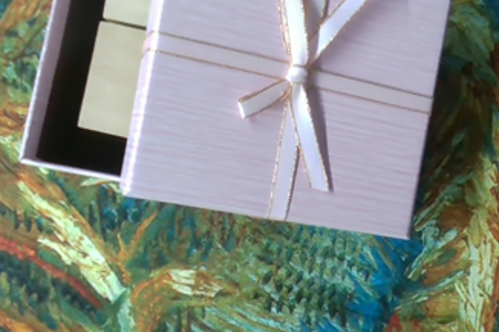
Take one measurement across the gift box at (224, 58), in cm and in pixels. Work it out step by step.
True span: about 20.3 cm
Opposite edges: (49, 27), (430, 95)
Span in pixels = sqrt((430 - 49)^2 + (95 - 27)^2) = 387 px
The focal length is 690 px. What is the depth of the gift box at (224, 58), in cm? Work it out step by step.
Distance = focal length * true span / span in pixels = 690 * 20.3 / 387 = 36.2 cm
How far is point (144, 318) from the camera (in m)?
0.42
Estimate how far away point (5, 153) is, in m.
0.42
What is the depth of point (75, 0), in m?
0.37
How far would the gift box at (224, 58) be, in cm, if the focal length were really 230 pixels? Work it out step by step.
Distance = focal length * true span / span in pixels = 230 * 20.3 / 387 = 12.1 cm
